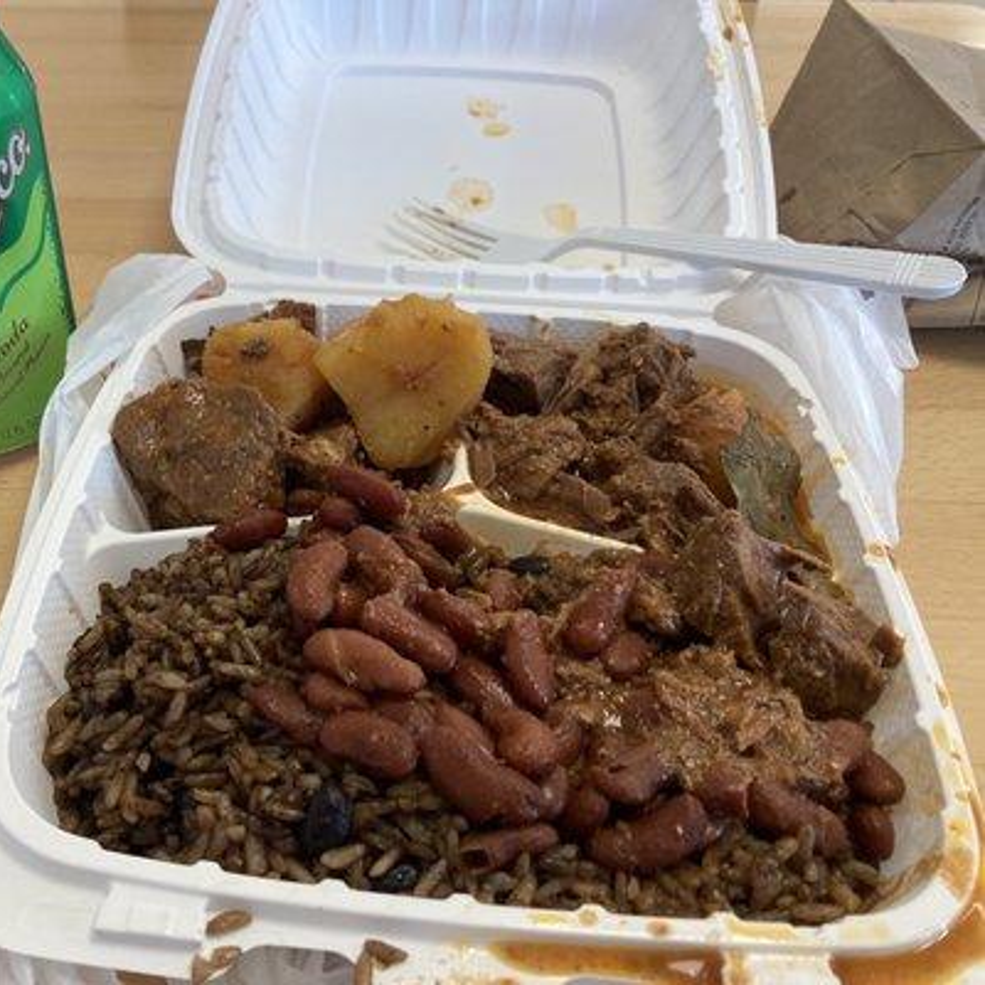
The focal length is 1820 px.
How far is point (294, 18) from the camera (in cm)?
65.4
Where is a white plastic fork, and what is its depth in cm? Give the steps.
Pixel: (678, 245)
Endpoints: (387, 230), (964, 274)
Span in pixels = √((964 − 387)² + (274 − 230)²) = 579 px
True span ≈ 16.0 cm
Distance = focal length × true span ÷ span in pixels = 1820 × 16.0 ÷ 579 = 50.3 cm
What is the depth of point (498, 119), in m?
0.628
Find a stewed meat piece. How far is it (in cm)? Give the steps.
Pixel: (200, 451)
Endpoints: (114, 434), (281, 466)
Span in pixels = √((281 − 114)² + (466 − 434)²) = 170 px
True span ≈ 4.3 cm
Distance = focal length × true span ÷ span in pixels = 1820 × 4.3 ÷ 170 = 46.0 cm
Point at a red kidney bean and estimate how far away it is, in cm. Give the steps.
Pixel: (478, 781)
Endpoints: (422, 742), (538, 818)
Span in pixels = √((538 − 422)² + (818 − 742)²) = 139 px
True span ≈ 2.8 cm
Distance = focal length × true span ÷ span in pixels = 1820 × 2.8 ÷ 139 = 36.7 cm
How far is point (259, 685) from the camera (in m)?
0.393
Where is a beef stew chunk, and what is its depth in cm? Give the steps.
Pixel: (781, 616)
Endpoints: (688, 545), (877, 693)
Span in pixels = √((877 − 688)² + (693 − 545)²) = 240 px
True span ≈ 5.4 cm
Distance = focal length × true span ÷ span in pixels = 1820 × 5.4 ÷ 240 = 41.0 cm
